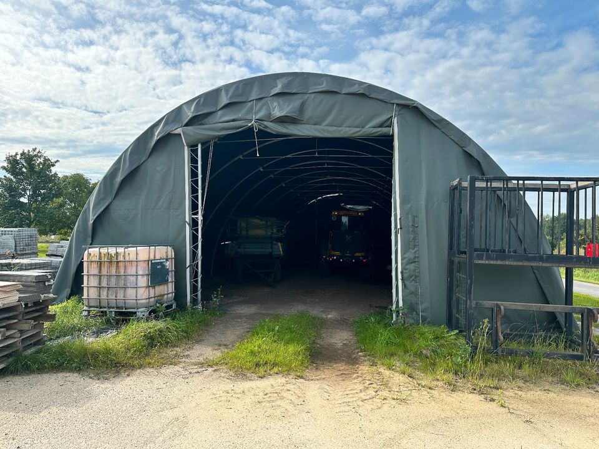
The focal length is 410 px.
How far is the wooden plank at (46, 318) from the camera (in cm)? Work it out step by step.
Endpoints: (36, 318), (56, 317)
Real size ≈ 29.5 cm
Size in pixels = √((56 − 36)² + (318 − 317)²) = 20 px
Distance from the camera = focal length × real size ÷ size in pixels = 410 × 29.5 ÷ 20 = 604.8 cm
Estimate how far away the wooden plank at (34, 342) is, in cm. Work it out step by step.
Endpoints: (20, 347), (45, 338)
Real size ≈ 38.7 cm
Size in pixels = √((45 − 20)² + (347 − 338)²) = 27 px
Distance from the camera = focal length × real size ÷ size in pixels = 410 × 38.7 ÷ 27 = 587.7 cm
